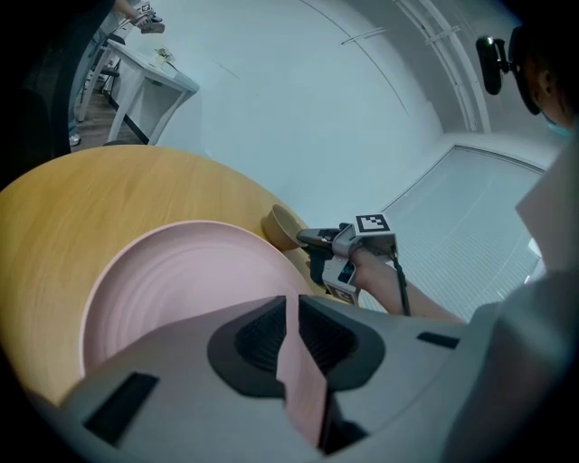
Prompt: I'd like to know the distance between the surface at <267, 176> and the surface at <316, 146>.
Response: 48.9 cm

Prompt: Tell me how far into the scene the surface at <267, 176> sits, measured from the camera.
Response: 111.9 cm

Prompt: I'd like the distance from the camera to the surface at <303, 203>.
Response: 125.2 cm

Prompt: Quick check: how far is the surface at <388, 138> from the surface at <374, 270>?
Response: 144.1 cm

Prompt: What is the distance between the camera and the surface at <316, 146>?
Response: 101.5 cm

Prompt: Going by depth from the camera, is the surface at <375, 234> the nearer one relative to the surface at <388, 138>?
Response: yes

